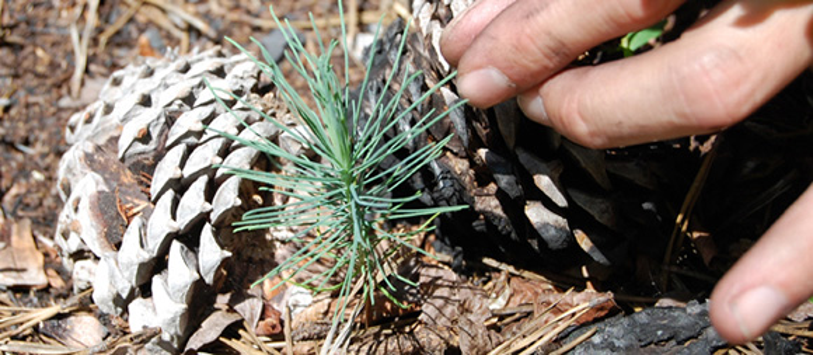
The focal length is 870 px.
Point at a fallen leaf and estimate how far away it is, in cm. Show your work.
Location: (76, 330)
Edge pixels: (39, 327), (105, 333)
Apparent size = √((105 - 39)² + (333 - 327)²) = 66 px
Real size ≈ 1.6 cm
Depth = focal length · real size / apparent size = 870 · 1.6 / 66 = 21.1 cm
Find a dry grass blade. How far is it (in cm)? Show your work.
Location: (306, 23)
Edge pixels: (230, 20), (380, 18)
Apparent size = √((380 - 230)² + (20 - 18)²) = 150 px
Real size ≈ 4.8 cm
Depth = focal length · real size / apparent size = 870 · 4.8 / 150 = 27.8 cm
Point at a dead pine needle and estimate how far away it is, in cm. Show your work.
Location: (687, 212)
Edge pixels: (660, 286), (715, 139)
Apparent size = √((715 - 660)² + (286 - 139)²) = 157 px
Real size ≈ 3.7 cm
Depth = focal length · real size / apparent size = 870 · 3.7 / 157 = 20.5 cm
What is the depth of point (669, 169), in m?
0.198
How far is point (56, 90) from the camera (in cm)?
26.0
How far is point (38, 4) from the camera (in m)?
0.273
